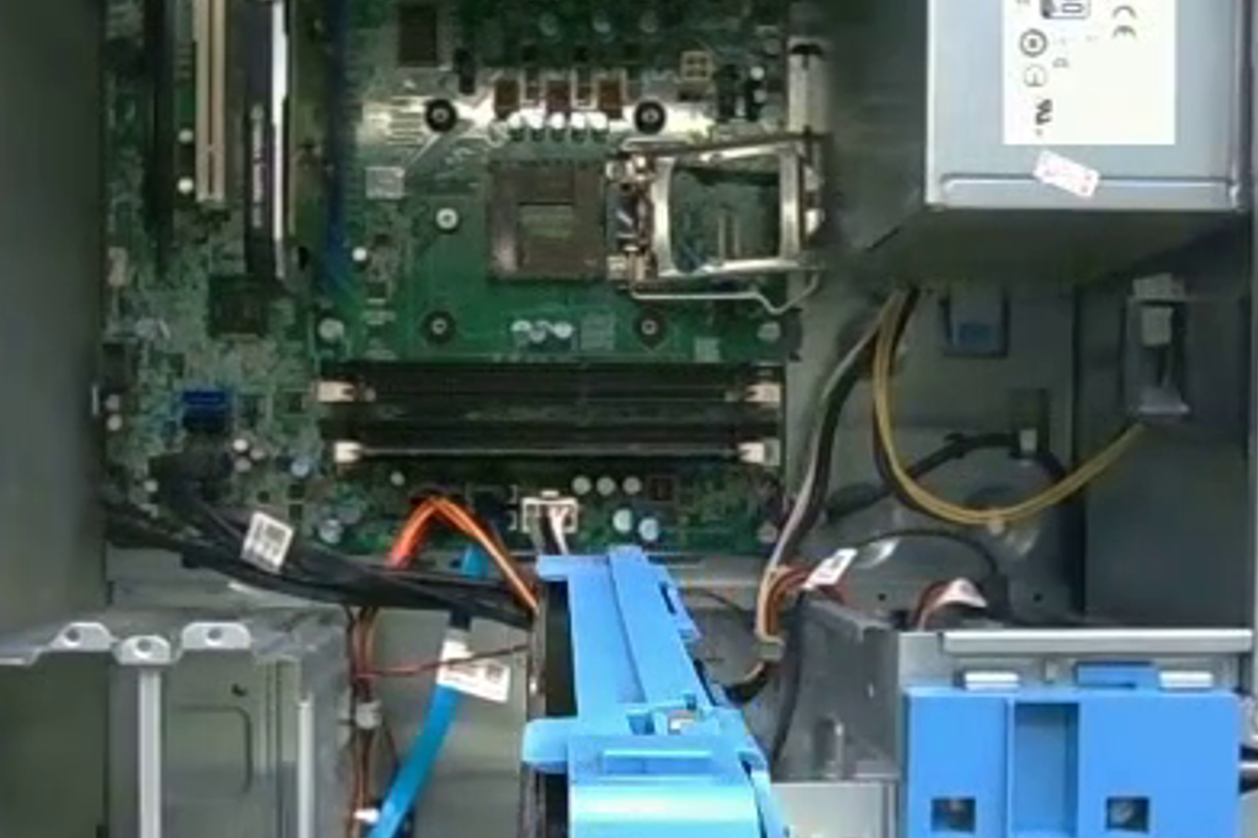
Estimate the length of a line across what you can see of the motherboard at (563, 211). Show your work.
Real size: about 24.7 cm
Edge pixels: (109, 205), (809, 215)
Apparent size = sqrt((809 - 109)^2 + (215 - 205)^2) = 700 px
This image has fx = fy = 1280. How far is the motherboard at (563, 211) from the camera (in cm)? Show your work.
Depth = focal length * real size / apparent size = 1280 * 24.7 / 700 = 45.2 cm
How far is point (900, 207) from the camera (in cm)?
34.0
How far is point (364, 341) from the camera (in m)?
0.46
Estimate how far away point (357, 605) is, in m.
0.40
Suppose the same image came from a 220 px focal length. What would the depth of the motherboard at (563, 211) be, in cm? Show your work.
Depth = focal length * real size / apparent size = 220 * 24.7 / 700 = 7.8 cm
